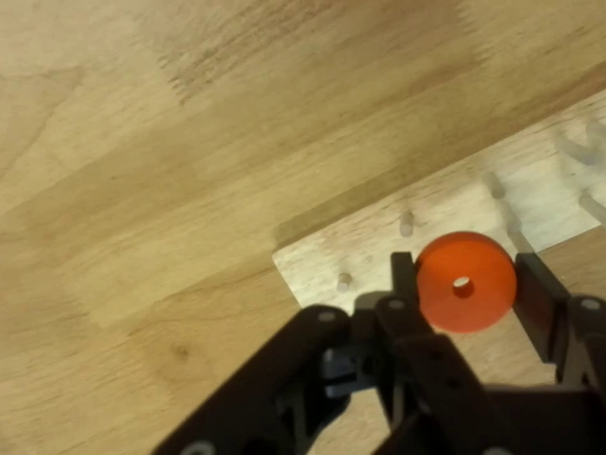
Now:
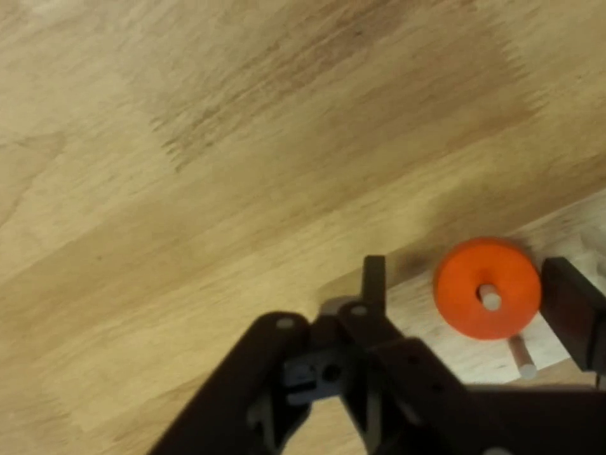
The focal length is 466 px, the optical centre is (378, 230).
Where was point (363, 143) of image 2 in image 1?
[339, 84]
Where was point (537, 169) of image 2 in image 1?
[483, 110]
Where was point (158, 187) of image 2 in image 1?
[165, 117]
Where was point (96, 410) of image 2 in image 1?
[112, 309]
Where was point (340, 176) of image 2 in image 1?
[320, 112]
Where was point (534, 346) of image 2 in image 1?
hidden
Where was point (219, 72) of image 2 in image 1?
[218, 18]
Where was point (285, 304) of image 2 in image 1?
[273, 221]
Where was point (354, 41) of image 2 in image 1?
out of view
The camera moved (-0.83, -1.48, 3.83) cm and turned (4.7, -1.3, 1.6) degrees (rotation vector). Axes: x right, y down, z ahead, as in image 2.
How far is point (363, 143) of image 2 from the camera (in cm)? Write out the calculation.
Same point in image 1: (339, 84)
Lens distortion: small
With the camera's turn undone = (339, 84) rotated by (-4.7, 1.3, -1.6) degrees = (347, 126)
Shift in y = 126 - 143 = -17 px
Pixels from centre = 126 - 230 = -104 px
Depth = (focal length * move down - pixels from centre * move ahead) / shift = (466 * (-1.48) - (-104) * 3.83) / (-17) = (-689.68 - (-398.32)) / (-17) = -291.36 / (-17) = 17.1 cm
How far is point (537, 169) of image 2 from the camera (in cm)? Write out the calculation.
Same point in image 1: (483, 110)
Lens distortion: small
With the camera's turn undone = (483, 110) rotated by (-4.7, 1.3, -1.6) degrees = (489, 147)
Shift in x = 489 - 537 = -48 px
Pixels from centre = 489 - 378 = 111 px
Depth = (focal length * move right - pixels from centre * move ahead) / shift = (466 * (-0.83) - 111 * 3.83) / (-48) = (-386.78 - 425.13) / (-48) = -811.91 / (-48) = 16.9 cm
